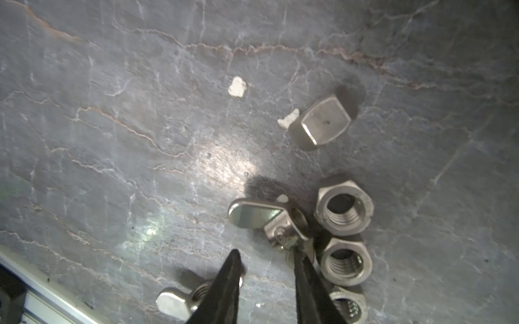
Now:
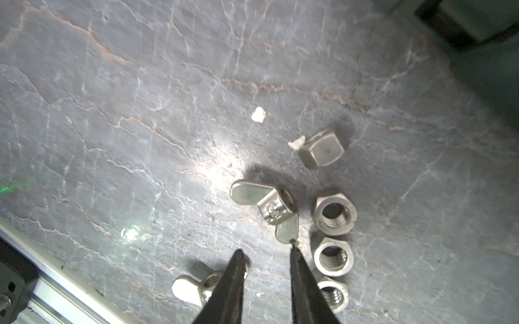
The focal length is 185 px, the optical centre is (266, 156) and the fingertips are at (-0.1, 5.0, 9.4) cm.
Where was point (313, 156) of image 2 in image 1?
[307, 130]
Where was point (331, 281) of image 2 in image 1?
[344, 291]
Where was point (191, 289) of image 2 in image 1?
[177, 303]
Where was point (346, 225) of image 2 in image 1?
[359, 221]
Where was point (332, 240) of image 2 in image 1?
[343, 242]
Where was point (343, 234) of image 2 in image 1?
[356, 233]
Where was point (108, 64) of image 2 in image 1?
[53, 43]
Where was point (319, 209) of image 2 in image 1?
[323, 203]
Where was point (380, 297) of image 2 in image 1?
[408, 307]
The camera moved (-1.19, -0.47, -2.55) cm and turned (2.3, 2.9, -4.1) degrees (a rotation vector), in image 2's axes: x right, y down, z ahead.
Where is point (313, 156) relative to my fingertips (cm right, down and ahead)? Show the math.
Same point in image 1: (307, 130)
Lens distortion: small, but non-square pixels can throw off triangulation
Estimated depth ≈ 9.1 cm
Right of the camera = (x - centre x) × depth / focal length = (313 - 266) × 9.1 / 185 = 2.3 cm
Down from the camera = (y - centre y) × depth / focal length = (156 - 156) × 9.1 / 185 = 0.0 cm
Offset = (right, down, depth) - fingertips = (2.3, 0.0, 9.1) - (-0.1, 5.0, 9.4) = (2.4, -5.0, -0.3) cm
Between the fingers? no
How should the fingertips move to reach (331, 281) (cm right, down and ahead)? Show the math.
Same point in image 1: (344, 291)
Lens distortion: small
Without the rotation = (344, 291) rotated by (-2.3, -2.9, 4.1) degrees = (325, 305)
Shift in y = 305 - 281 = 24 px
Pixels from centre = 305 - 156 = 149 px
Depth = (focal length × move down - pixels from centre × move ahead) / shift = (185 × (-0.47) - 149 × (-2.55)) / 24 = (-86.95 - (-379.95)) / 24 = 293 / 24 = 12.2 cm
Right of the camera ≈ 4.3 cm
Down from the camera ≈ 7.8 cm
Offset = (right, down, depth) - fingertips = (4.3, 7.8, 12.2) - (-0.1, 5.0, 9.4) = (4.4, 2.8, 2.8) cm
Between the fingers? no
